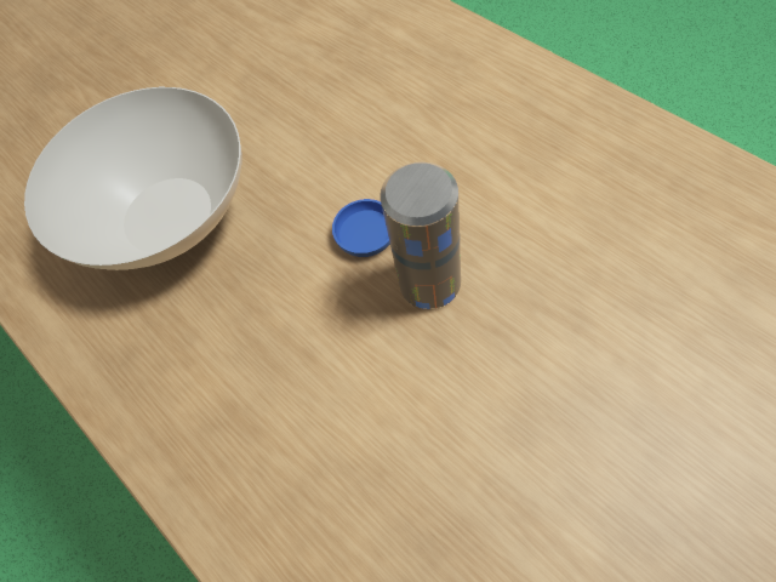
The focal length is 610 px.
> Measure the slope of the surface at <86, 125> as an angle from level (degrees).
71 degrees.
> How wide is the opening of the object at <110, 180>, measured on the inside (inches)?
7 inches.
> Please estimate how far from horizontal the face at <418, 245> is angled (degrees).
90 degrees.
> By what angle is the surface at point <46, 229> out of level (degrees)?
66 degrees.
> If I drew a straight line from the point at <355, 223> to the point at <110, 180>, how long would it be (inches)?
10 inches.
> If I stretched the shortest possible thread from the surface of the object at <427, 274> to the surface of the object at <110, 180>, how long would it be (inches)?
6 inches.
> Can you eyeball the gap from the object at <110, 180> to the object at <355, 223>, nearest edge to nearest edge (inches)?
3 inches.
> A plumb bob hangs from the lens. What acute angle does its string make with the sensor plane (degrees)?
62 degrees.
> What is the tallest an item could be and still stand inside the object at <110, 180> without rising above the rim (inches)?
3 inches.
